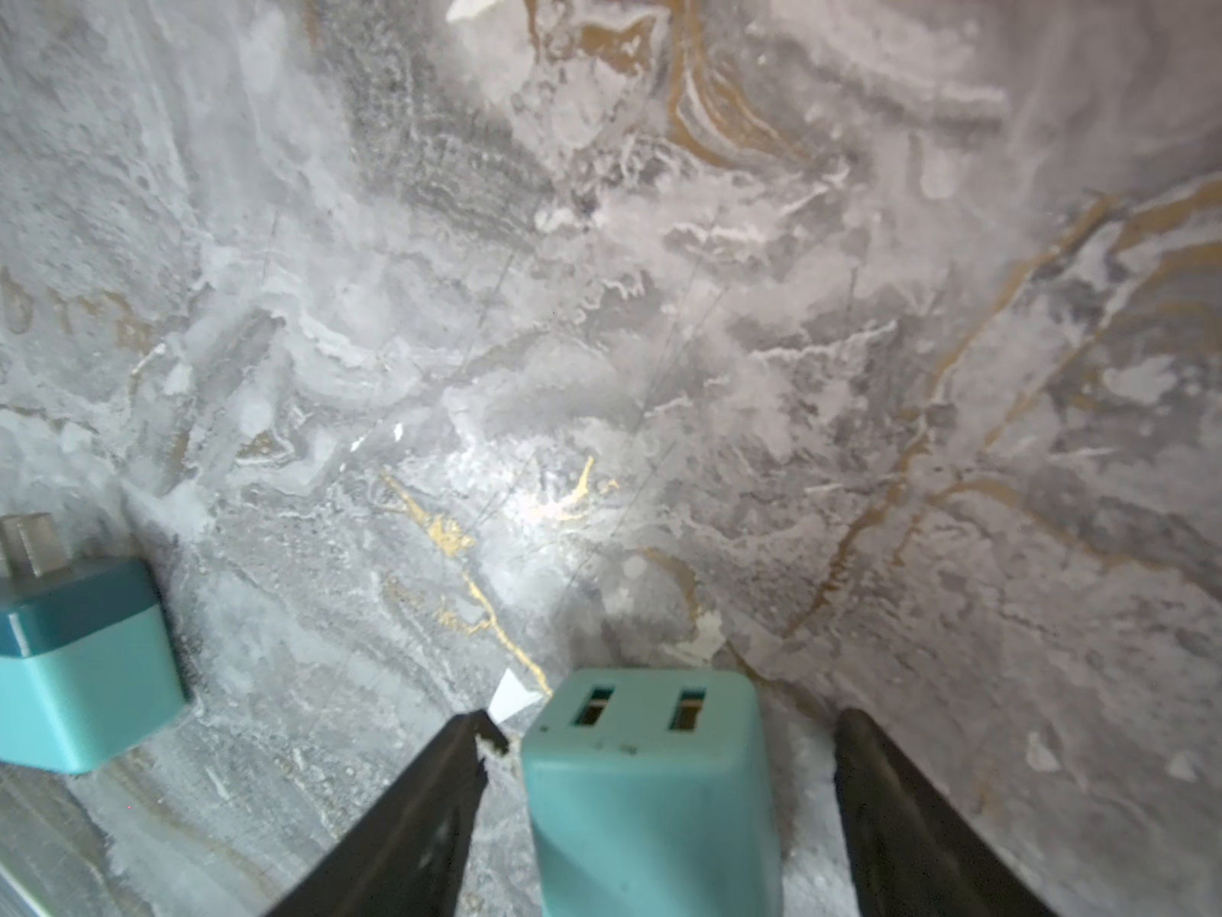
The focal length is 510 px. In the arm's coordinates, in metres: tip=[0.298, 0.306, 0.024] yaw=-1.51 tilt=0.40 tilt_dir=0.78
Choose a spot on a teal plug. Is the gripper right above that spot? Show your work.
Teal plug: at (647, 793)
Going straight down, the gripper lands at: (670, 746)
Gap right in the image ≈ 0.000 m
Gap up in the image ≈ 0.004 m
Image right, in the arm's axes = (cos(yaw), sin(yaw)) = (cos(-1.51), sin(-1.51)) = (0.061, -0.998)
Image up, in the arm's axes = (-sin(yaw), cos(yaw)) = (0.998, 0.061)
Move = gap right * image right + gap up * image up = 0.000 * (0.061, -0.998) + 0.004 * (0.998, 0.061) = (0.004, 0.000) m
Goal = tip + move = (0.298, 0.306) + (0.004, 0.000) = (0.302, 0.306) m
Length of the move = sqrt(0.004^2 + 0.000^2) = 0.004 m
Lined up (within 0.02 m)? 0.004 < 0.02, so yes
